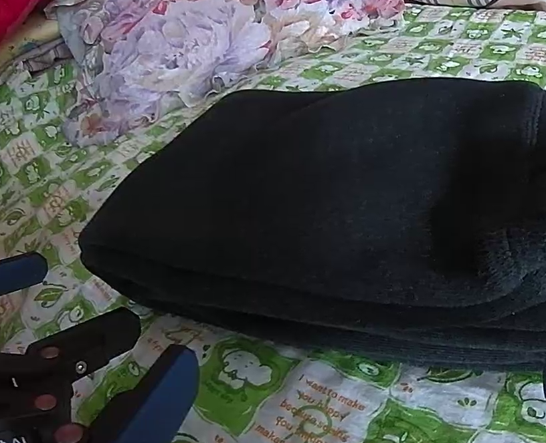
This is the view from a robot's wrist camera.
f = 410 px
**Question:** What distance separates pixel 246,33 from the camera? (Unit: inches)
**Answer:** 18.9 in.

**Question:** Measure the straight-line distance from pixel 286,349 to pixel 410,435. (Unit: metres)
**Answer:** 0.068 m.

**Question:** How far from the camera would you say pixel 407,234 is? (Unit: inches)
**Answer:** 5.5 in.

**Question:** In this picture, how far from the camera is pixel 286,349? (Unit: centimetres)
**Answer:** 17.8 cm.

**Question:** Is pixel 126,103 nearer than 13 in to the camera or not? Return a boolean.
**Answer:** False

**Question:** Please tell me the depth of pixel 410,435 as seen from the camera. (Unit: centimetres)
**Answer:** 12.9 cm.

